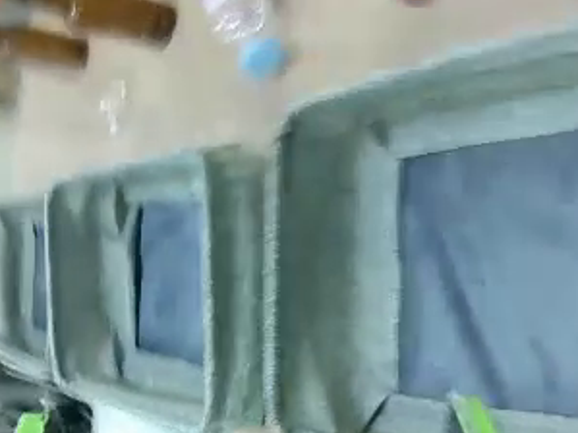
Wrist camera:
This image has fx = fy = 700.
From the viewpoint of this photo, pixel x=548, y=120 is 383 millimetres away.
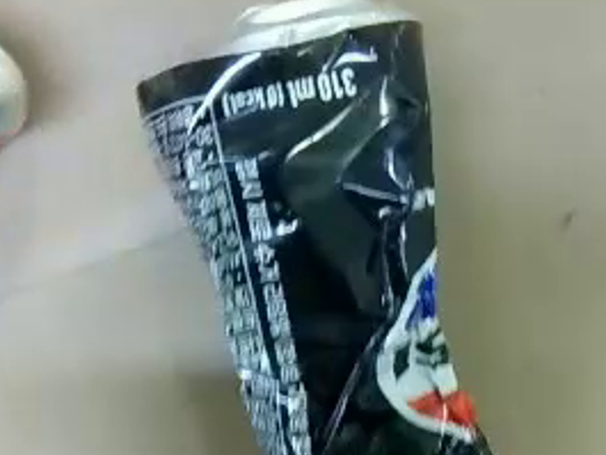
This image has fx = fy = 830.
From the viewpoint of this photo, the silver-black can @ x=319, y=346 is 141 millimetres away.
